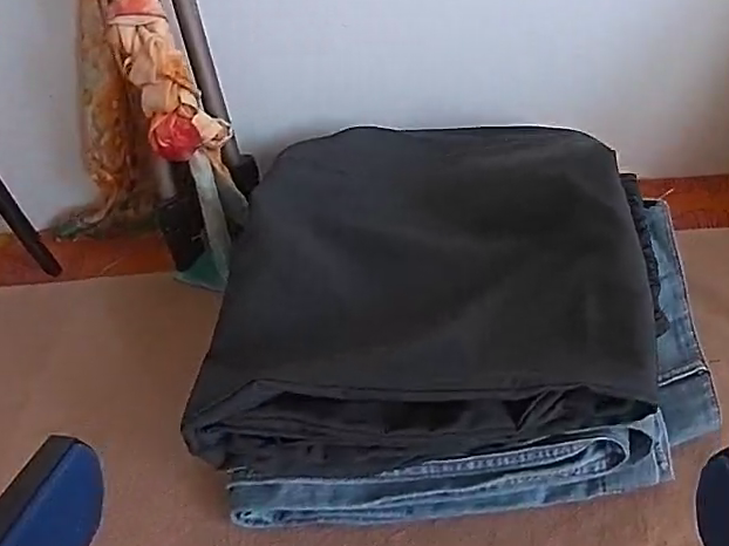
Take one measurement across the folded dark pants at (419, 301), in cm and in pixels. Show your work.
Physical size ≈ 21.2 cm
Opposite edges: (223, 303), (652, 300)
Size in pixels = √((652 - 223)² + (303 - 300)²) = 429 px
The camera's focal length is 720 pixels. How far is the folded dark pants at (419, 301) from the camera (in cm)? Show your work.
Depth = focal length × physical size / size in pixels = 720 × 21.2 / 429 = 35.6 cm
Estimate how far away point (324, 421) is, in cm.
30.6
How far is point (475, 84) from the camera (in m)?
0.525
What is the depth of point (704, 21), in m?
0.496
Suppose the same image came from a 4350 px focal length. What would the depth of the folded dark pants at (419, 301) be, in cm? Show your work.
Depth = focal length × physical size / size in pixels = 4350 × 21.2 / 429 = 215.0 cm
